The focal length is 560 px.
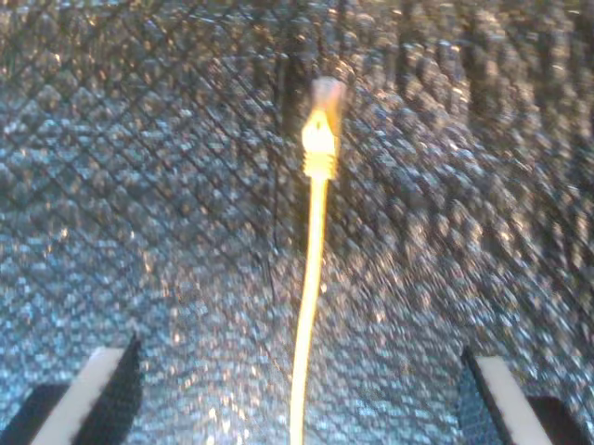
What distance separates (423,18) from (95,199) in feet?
0.481

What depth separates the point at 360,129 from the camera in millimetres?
227

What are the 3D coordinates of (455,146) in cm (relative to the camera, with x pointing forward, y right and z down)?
(23.2, 6.2, -3.0)

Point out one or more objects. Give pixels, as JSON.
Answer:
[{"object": "yellow cable", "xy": [311, 278]}]

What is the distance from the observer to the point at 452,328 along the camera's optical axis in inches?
9.92

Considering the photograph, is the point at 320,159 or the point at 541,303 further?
the point at 541,303

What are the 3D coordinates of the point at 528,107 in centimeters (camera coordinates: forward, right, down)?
(23.0, 9.1, -4.6)

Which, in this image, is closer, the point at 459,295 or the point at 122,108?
the point at 122,108

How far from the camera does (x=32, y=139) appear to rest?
0.218 m

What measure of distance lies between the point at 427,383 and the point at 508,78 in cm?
13.6

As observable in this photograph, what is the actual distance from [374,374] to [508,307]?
0.066 m

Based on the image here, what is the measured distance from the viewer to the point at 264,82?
0.220m

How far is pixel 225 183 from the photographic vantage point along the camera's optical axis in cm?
22.8

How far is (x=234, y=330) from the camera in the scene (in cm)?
24.4

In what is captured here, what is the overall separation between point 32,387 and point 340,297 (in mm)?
137

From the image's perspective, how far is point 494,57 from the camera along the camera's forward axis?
0.735 feet

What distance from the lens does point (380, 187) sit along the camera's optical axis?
0.766 feet
